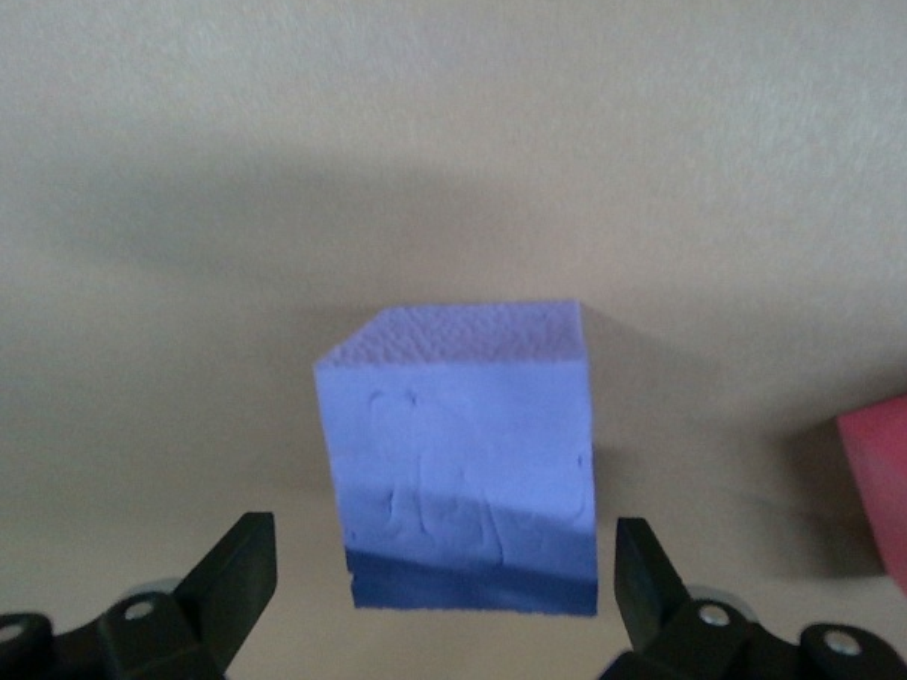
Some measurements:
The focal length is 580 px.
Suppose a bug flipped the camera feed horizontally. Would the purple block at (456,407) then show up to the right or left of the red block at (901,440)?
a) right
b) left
a
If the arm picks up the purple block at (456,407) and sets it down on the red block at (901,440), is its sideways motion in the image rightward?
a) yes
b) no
a
